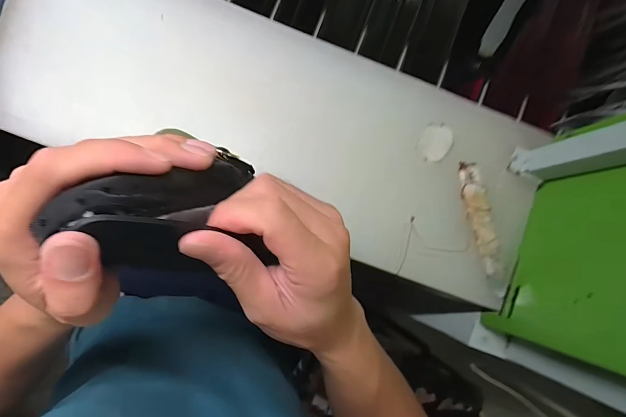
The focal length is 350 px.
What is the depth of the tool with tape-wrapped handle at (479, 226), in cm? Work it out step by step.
Edge pixels: (464, 162), (493, 276)
True size ≈ 14.5 cm
Size in the image = √((493 − 464)² + (276 − 162)²) = 118 px
Distance = focal length × true size / size in the image = 350 × 14.5 / 118 = 43.0 cm
